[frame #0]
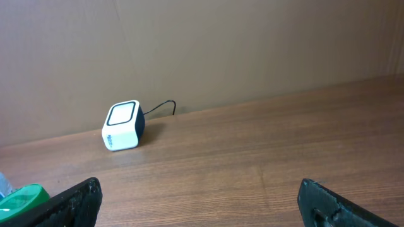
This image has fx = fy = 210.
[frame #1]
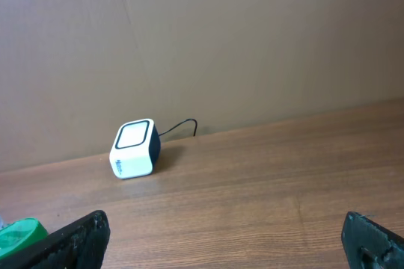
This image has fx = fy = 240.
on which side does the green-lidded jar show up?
Left

